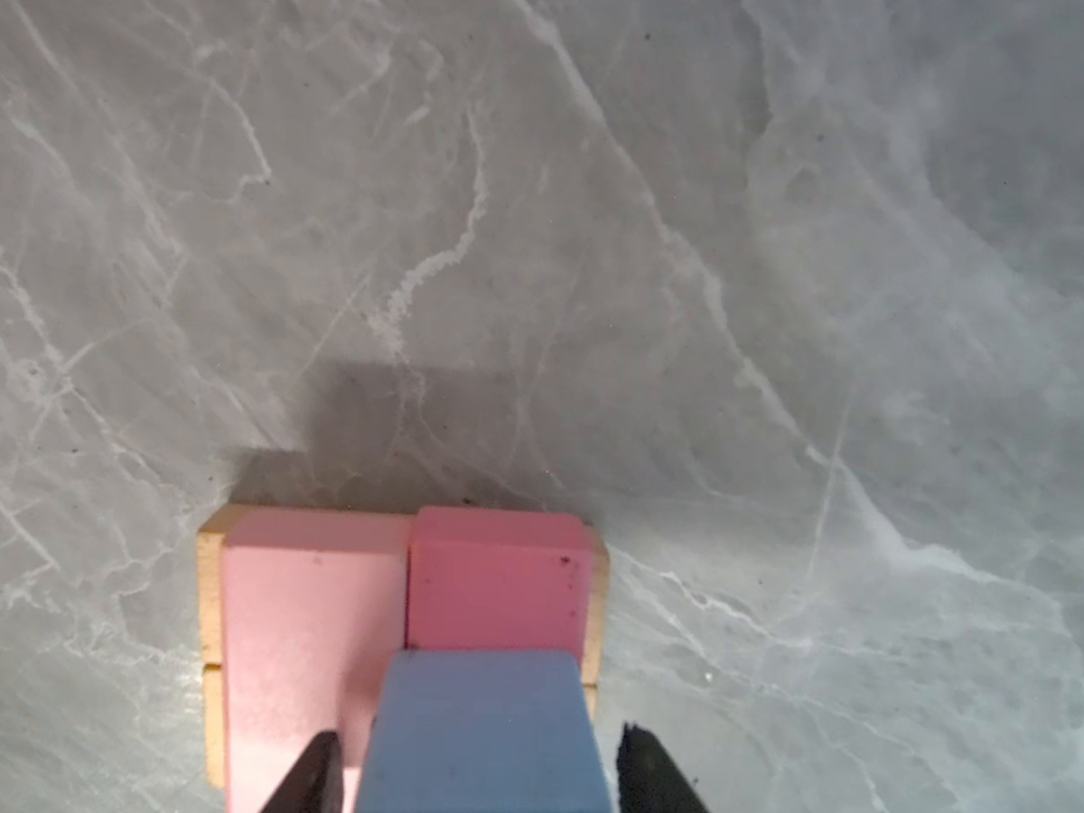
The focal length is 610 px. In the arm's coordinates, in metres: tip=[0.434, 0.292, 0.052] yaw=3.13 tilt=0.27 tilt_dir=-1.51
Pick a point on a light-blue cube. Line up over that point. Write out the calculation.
Light-blue cube: at (481, 792)
Spot straight below the gripper: (475, 764)
Offset right in the picture ~ 0.001 m
Offset up in the picture ~ 0.015 m (as if seen from straight overhead; perspective puts the point's pixel below the landing spot)
Picture right, in the arm's axes = (cos(yaw), sin(yaw)) = (cos(3.13), sin(3.13)) = (-1.000, 0.012)
Picture up, in the arm's axes = (-sin(yaw), cos(yaw)) = (-0.012, -1.000)
Move = offset right * picture right + offset up * picture up = 0.001 * (-1.000, 0.012) + 0.015 * (-0.012, -1.000) = (-0.001, -0.015) m
Goal = tip + move = (0.434, 0.292) + (-0.001, -0.015) = (0.433, 0.277) m
Length of the move = sqrt((-0.001)**2 + (-0.015)**2) = 0.015 m
Lined up already (within 0.02 m)? 0.015 < 0.02, so yes
